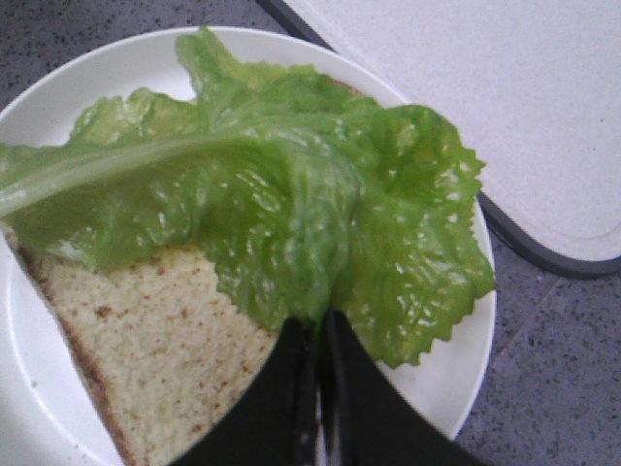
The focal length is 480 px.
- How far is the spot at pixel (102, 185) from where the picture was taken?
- 14.0 cm
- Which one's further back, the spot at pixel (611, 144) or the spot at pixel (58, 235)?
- the spot at pixel (611, 144)
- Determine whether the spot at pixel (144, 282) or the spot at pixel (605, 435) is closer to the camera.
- the spot at pixel (144, 282)
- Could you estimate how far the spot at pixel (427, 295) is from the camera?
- 14.5 cm
